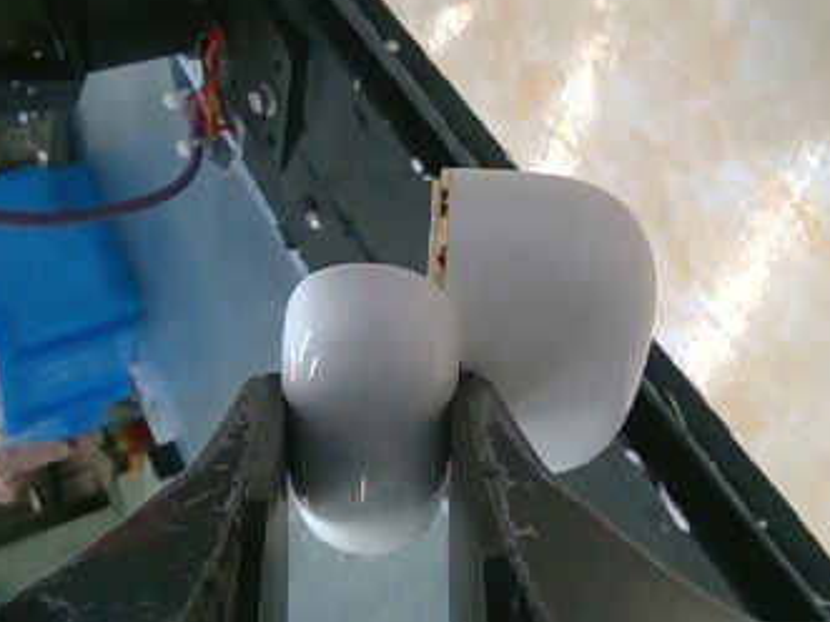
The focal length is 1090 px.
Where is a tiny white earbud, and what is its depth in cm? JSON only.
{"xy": [367, 314], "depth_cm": 12.6}
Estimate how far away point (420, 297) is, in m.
0.129
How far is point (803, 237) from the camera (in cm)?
23.1
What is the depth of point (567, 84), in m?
0.288
